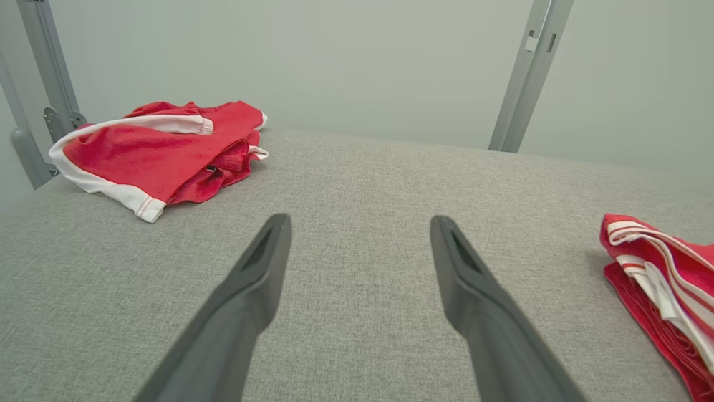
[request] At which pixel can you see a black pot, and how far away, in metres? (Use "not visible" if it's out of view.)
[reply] not visible
[request] Measure point (543,199) to point (87,346), straight line.
[reply] roughly 0.405 m
[request] what depth is point (690,167) at
[reply] roughly 0.797 m
[request] Point to any jersey, then give the depth in metres. (Use "not visible" if it's out of view.)
[reply] (711,304), 0.217 m
